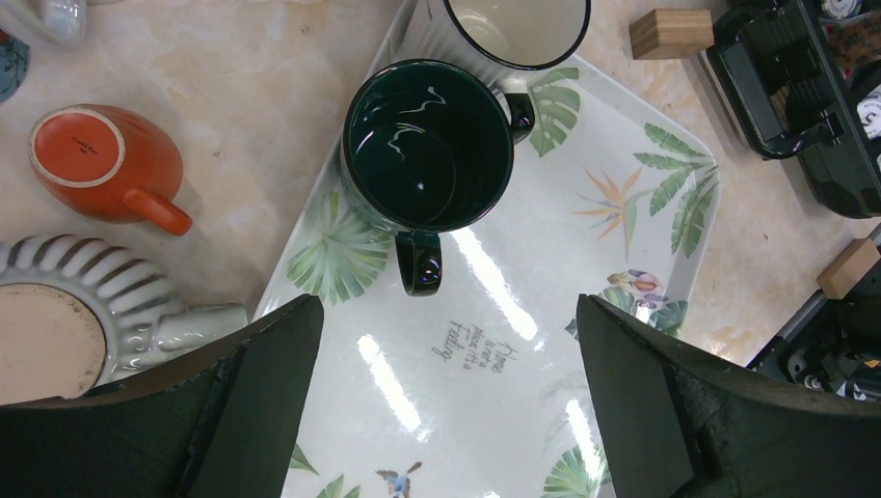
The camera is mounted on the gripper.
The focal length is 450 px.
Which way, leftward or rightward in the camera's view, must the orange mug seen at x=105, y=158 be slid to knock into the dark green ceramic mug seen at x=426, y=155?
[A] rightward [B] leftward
A
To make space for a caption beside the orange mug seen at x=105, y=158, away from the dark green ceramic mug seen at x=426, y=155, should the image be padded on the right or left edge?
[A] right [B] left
B
